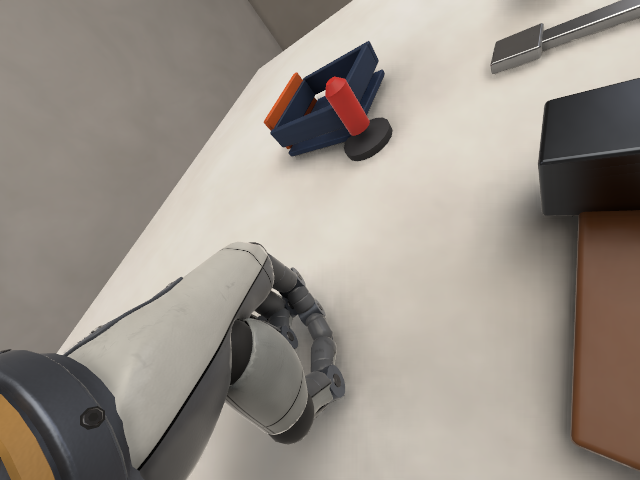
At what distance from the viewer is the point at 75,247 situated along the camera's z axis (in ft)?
4.535

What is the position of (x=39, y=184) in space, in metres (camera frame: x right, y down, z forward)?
(-1.360, -0.269, 1.282)

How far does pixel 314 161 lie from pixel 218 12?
2296mm

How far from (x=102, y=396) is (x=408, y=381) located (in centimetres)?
13.1

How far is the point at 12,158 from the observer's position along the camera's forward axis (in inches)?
47.93

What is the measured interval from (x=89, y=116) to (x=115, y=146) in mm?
171

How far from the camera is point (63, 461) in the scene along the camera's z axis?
4.4cm

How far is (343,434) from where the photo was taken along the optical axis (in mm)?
145

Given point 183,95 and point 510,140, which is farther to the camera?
point 183,95

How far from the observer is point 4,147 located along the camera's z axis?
1199 mm

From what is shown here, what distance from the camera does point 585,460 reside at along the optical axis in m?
0.093

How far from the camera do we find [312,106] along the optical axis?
382 millimetres

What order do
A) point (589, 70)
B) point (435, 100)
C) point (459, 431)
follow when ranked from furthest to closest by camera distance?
point (435, 100), point (589, 70), point (459, 431)

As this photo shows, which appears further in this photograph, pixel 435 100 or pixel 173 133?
pixel 173 133

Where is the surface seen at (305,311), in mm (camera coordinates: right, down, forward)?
(-10, 48, 176)

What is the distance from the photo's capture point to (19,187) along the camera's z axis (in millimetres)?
1236

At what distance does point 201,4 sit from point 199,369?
2.503 meters

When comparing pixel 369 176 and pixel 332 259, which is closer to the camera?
pixel 332 259

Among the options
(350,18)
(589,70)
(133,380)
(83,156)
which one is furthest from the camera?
(83,156)

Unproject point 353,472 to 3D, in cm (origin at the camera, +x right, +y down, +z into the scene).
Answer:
(1.7, 11.7, 13.3)

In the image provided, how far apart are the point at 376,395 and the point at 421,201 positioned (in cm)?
13.2

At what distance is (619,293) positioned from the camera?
0.097m

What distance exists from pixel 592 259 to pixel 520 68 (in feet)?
0.586
